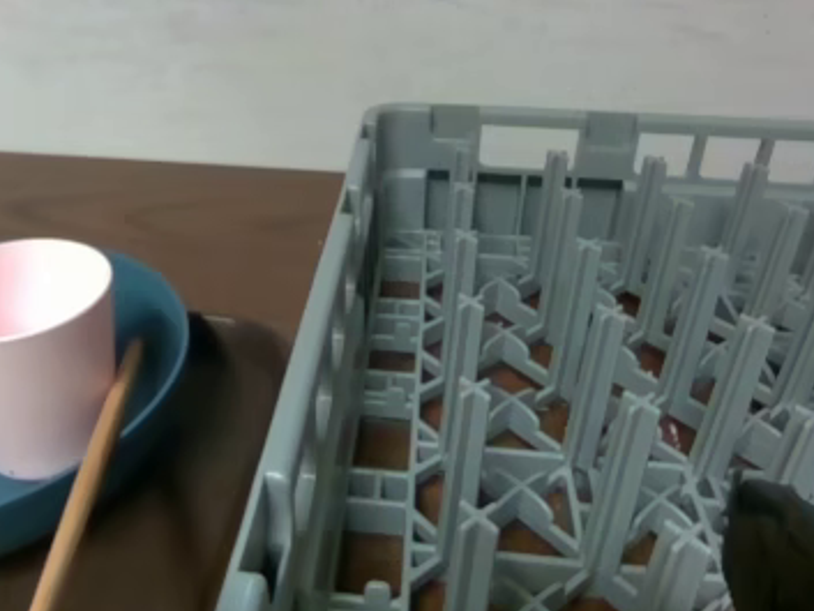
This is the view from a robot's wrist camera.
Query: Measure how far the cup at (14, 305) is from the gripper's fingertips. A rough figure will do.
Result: 274 mm
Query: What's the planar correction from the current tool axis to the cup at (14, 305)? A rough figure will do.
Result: 144 mm left and 76 mm down
